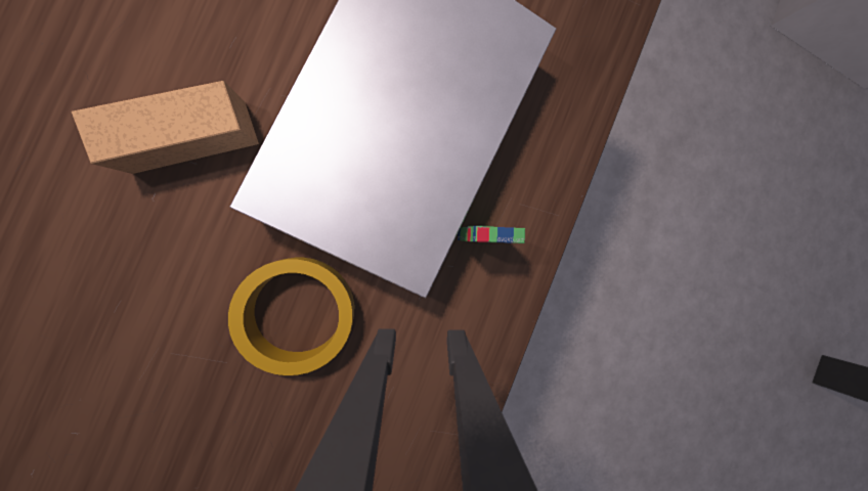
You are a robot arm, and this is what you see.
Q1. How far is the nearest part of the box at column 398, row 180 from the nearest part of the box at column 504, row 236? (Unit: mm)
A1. 9

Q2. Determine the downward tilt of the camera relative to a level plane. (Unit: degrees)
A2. 80

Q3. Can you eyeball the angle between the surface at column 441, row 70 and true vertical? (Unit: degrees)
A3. 90

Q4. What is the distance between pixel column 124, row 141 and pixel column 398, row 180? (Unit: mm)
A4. 197

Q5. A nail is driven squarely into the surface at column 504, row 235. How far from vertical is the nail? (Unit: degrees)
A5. 0

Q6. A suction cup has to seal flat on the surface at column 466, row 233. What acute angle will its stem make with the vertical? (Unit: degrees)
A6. 90

